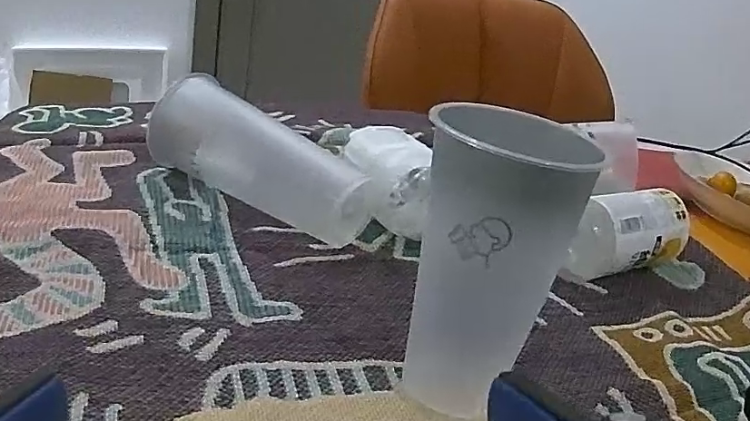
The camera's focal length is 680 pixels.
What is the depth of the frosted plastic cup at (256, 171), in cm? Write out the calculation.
Physical size ~ 6.5 cm
Opposite edges: (242, 201), (281, 122)
Size in pixels = sqrt((281 - 242)**2 + (201 - 122)**2) = 88 px
Distance = focal length * physical size / size in pixels = 680 * 6.5 / 88 = 50.2 cm
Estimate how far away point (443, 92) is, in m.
1.03
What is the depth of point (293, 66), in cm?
194.5
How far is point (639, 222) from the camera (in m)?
0.44
